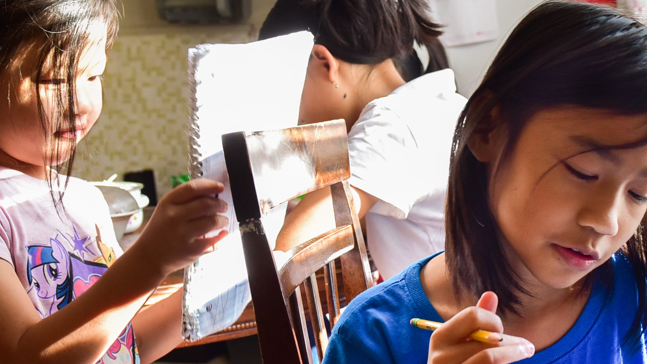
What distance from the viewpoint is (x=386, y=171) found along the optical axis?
1.24 m

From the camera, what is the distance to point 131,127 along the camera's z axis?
410cm

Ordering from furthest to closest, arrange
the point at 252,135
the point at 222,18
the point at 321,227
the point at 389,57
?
the point at 222,18 > the point at 389,57 > the point at 321,227 > the point at 252,135

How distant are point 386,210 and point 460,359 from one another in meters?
0.68

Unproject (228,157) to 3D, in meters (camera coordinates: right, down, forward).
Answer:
(-0.08, -0.02, 0.63)

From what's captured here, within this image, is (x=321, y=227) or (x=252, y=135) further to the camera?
(x=321, y=227)

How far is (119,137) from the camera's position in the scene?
4.11m

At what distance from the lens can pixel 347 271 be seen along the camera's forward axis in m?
1.08

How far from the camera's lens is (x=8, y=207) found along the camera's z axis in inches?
34.2

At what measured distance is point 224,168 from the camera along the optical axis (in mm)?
696

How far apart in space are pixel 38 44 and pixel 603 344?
72 cm

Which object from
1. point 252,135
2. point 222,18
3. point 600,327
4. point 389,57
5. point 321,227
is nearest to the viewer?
point 252,135

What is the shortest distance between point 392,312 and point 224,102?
0.28m

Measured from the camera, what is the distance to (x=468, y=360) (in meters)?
0.58

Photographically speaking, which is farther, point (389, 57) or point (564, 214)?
point (389, 57)

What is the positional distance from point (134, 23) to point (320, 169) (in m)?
3.41

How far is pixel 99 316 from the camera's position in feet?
2.45

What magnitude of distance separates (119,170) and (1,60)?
133 inches

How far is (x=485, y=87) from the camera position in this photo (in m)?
0.79

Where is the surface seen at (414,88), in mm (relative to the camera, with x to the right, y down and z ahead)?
(175, -177, 1425)

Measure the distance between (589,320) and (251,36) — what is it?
129 inches

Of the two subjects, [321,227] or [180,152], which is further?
[180,152]

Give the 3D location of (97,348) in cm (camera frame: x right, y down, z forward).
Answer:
(-23, 17, 76)
